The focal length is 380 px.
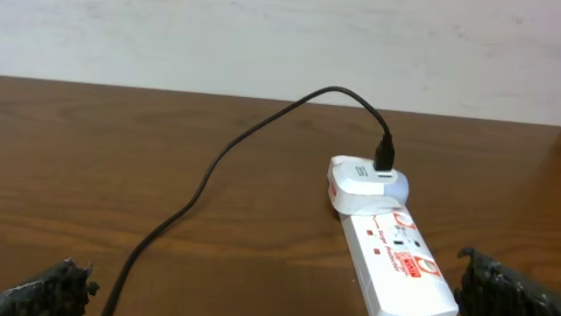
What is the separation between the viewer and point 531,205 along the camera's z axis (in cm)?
45.1

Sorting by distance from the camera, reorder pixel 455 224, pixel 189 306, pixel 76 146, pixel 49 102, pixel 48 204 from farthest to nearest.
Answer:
pixel 49 102
pixel 76 146
pixel 455 224
pixel 48 204
pixel 189 306

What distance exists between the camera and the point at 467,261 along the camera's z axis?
0.357 m

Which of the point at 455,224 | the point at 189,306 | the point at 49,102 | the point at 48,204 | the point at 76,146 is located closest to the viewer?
the point at 189,306

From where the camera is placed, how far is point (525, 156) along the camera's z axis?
55.2 cm

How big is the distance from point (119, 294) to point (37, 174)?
19.3 centimetres

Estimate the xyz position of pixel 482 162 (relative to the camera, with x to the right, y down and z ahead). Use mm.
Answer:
(273, 6, 521)

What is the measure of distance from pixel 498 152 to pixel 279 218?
374mm

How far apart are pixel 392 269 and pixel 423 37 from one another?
16.58 inches

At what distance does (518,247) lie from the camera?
38.3 cm

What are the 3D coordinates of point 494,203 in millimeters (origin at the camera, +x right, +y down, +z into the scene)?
(246, 53, 445)

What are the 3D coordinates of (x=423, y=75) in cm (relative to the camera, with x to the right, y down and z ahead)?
(23.1, -13.4, 62.3)

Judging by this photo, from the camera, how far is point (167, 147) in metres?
0.458

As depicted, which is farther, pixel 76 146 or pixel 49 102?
pixel 49 102

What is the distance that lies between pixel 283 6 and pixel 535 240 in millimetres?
431

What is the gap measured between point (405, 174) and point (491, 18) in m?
0.304

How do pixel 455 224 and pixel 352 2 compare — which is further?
pixel 352 2

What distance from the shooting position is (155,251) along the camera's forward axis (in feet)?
1.031

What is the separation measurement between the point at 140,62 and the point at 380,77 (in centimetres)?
38.4

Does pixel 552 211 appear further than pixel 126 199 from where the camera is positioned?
Yes

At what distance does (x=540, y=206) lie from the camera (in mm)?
451

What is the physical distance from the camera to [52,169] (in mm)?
395

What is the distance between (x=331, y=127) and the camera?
55.5 centimetres
